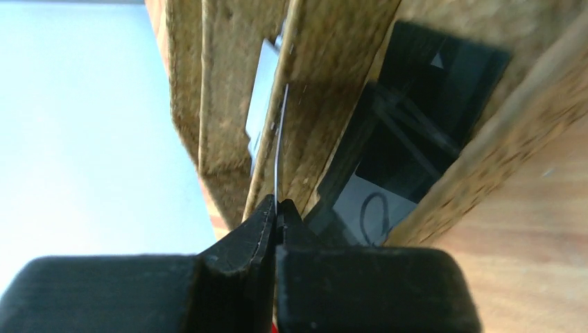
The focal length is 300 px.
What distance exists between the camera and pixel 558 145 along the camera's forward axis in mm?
104

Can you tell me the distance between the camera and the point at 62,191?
49.7cm

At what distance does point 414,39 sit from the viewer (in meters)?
0.135

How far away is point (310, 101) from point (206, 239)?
515 mm

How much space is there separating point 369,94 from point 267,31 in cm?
9.0

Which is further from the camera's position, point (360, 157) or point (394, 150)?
point (360, 157)

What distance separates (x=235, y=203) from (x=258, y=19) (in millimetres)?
152

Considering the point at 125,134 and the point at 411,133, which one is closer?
the point at 411,133

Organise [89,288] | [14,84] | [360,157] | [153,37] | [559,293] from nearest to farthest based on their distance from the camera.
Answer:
[89,288] → [559,293] → [360,157] → [14,84] → [153,37]

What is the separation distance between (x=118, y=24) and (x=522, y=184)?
67.4cm

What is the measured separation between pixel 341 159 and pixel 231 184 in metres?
0.127

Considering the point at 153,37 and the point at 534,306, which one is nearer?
the point at 534,306

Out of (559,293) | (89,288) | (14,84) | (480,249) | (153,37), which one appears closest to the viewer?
(89,288)

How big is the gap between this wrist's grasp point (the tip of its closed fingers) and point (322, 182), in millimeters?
72

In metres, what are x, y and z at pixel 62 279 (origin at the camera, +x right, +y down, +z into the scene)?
(-0.025, 0.012, 0.032)

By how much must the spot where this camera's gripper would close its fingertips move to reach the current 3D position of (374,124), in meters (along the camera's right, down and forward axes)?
(0.053, -0.040, 0.016)

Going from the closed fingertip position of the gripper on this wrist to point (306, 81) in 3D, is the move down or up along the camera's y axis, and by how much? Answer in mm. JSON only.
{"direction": "up", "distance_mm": 57}

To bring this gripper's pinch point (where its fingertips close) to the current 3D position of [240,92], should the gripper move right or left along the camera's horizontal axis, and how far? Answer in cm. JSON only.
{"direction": "left", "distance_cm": 3.4}

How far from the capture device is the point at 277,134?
15.6cm

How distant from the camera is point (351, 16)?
0.128 m

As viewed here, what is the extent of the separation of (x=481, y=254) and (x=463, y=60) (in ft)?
0.291

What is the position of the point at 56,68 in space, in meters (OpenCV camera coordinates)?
(-0.407, -0.167, 0.511)

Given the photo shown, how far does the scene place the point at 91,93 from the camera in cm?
53.2

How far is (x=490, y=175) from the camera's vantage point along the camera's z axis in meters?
0.101

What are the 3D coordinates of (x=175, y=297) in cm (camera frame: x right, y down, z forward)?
(-1.2, 1.4, 3.1)

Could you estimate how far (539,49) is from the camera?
10.0 centimetres

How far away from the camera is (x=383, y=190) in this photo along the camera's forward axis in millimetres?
171
